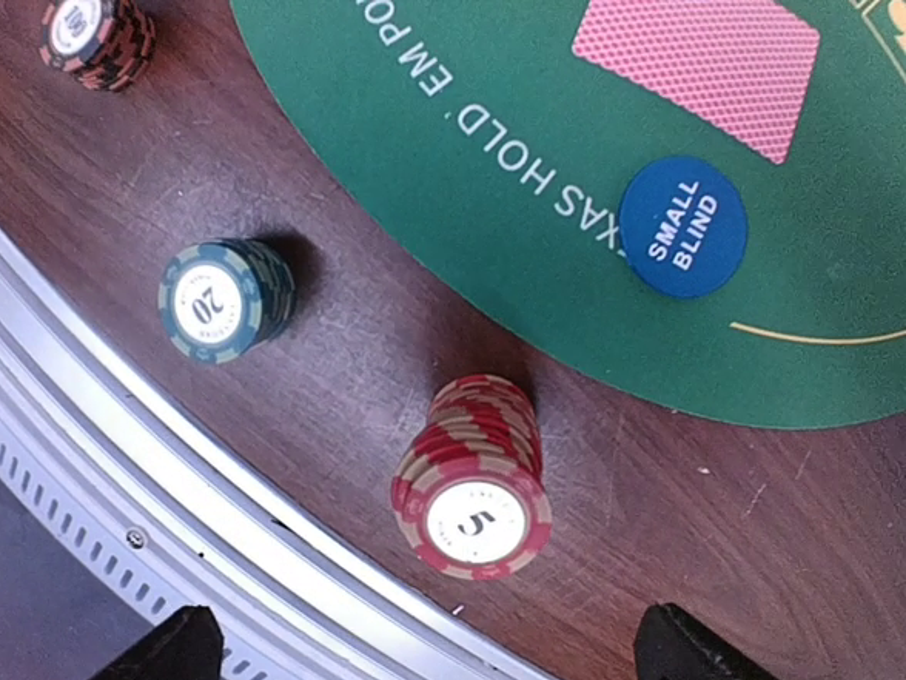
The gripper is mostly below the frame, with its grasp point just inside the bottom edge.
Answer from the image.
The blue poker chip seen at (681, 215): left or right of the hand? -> I'd say right.
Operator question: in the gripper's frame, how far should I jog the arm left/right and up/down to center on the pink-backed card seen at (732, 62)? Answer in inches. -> Go 4.4 inches right and 5.1 inches up.
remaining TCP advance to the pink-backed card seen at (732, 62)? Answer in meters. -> The pink-backed card seen at (732, 62): 0.113 meters.
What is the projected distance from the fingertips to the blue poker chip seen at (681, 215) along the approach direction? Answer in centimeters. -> It's 10.3 centimeters.
